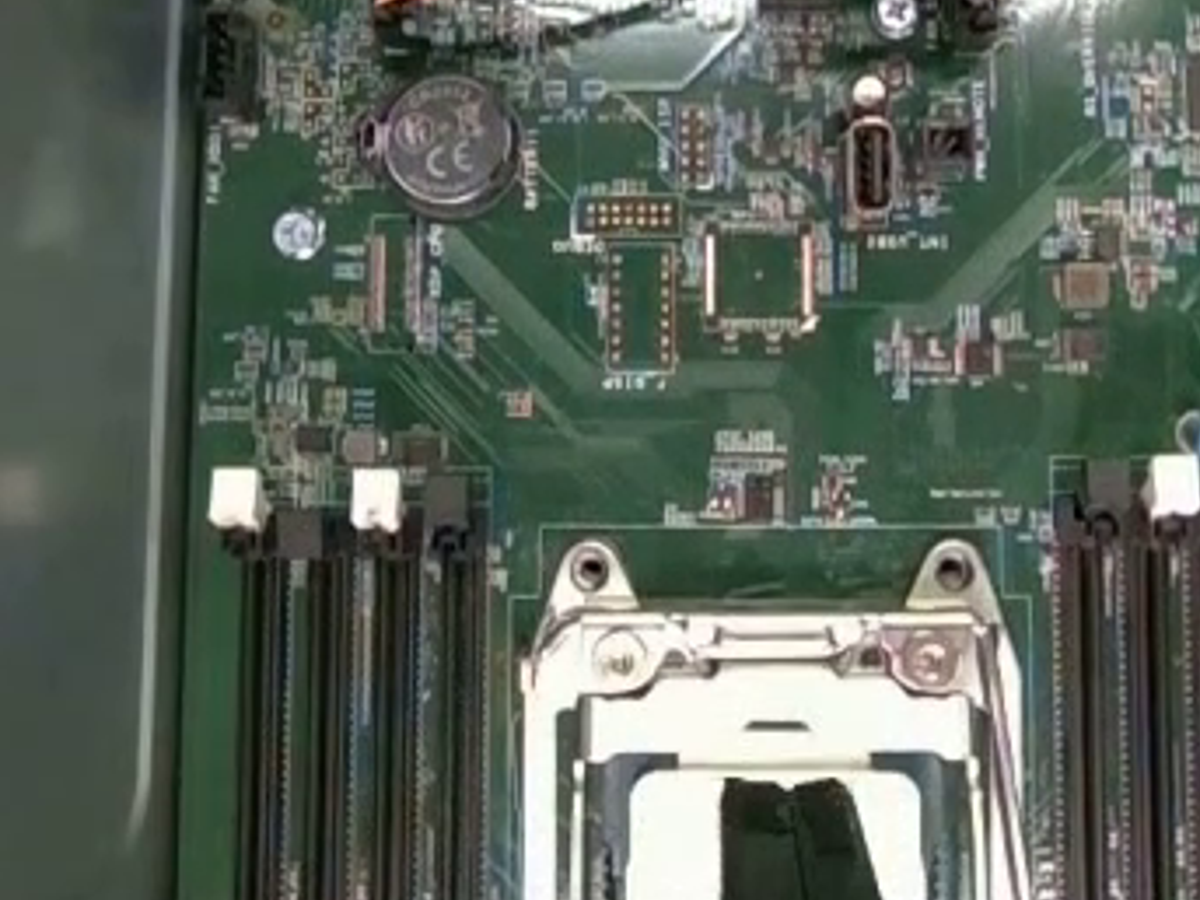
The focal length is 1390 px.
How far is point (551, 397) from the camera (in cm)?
21.6
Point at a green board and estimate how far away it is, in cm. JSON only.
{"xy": [991, 313], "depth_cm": 21.7}
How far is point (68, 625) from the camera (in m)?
0.18
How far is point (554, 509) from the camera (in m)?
0.21
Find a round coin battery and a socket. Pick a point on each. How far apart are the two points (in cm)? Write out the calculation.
Round coin battery: at (446, 141), depth ≈ 21.4 cm
Socket: at (554, 807), depth ≈ 20.7 cm
Offset across the image ≈ 10.2 cm
Depth offset = 21.4 - 20.7 = 0.7 cm
Straight-line distance = sqrt(offset across the image^2 + depth offset^2) = sqrt(10.2^2 + 0.7^2) = 10.2 cm
